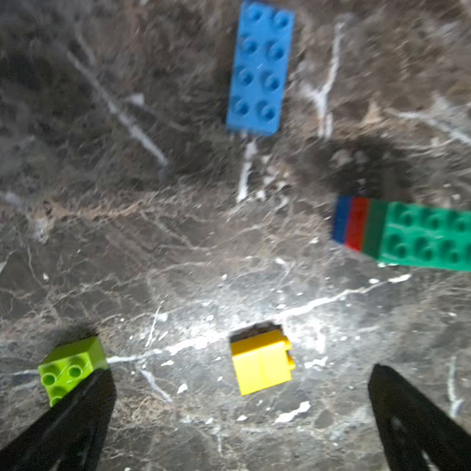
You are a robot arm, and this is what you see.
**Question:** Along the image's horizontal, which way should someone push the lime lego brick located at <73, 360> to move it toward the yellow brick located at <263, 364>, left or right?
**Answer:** right

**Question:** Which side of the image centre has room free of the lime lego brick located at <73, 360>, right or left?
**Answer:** right

